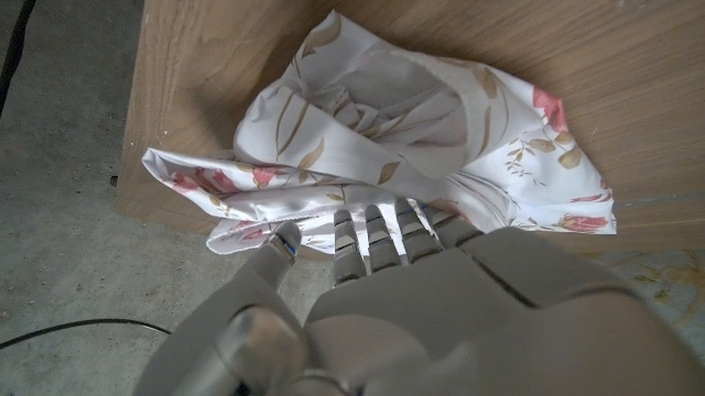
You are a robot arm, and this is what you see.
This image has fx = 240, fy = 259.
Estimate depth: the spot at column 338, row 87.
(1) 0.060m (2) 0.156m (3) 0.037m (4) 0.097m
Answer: 2
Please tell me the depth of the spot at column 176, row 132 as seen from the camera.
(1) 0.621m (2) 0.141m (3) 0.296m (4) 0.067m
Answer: 3
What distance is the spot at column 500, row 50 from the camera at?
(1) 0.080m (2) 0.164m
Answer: 2
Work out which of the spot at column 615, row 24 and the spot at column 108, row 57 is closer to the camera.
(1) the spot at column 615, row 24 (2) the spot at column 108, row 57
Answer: 1
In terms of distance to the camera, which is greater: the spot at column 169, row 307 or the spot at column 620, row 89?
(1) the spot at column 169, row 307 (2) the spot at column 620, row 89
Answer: 1
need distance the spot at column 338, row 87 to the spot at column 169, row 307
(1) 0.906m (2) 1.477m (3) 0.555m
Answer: 1
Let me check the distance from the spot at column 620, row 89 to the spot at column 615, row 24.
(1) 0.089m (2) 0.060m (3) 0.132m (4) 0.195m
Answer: 2
